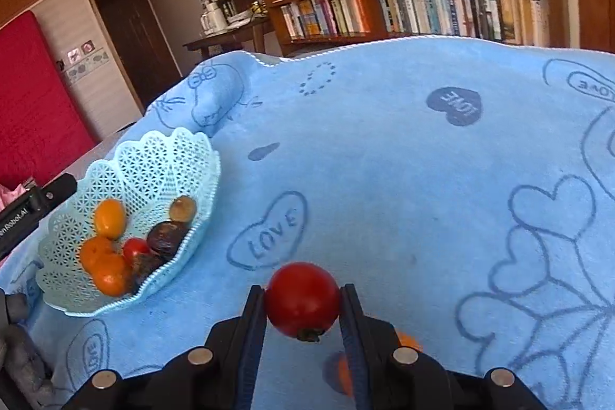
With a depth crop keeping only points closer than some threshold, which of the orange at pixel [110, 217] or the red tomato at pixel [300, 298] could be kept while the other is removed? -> The red tomato
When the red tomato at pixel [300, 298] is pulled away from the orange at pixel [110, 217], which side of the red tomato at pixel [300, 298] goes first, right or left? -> Right
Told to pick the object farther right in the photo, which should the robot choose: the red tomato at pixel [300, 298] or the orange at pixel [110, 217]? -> The red tomato
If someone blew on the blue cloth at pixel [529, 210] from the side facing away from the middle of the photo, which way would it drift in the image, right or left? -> Left
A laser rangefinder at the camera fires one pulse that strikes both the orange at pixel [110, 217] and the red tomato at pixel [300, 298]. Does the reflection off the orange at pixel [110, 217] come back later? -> Yes
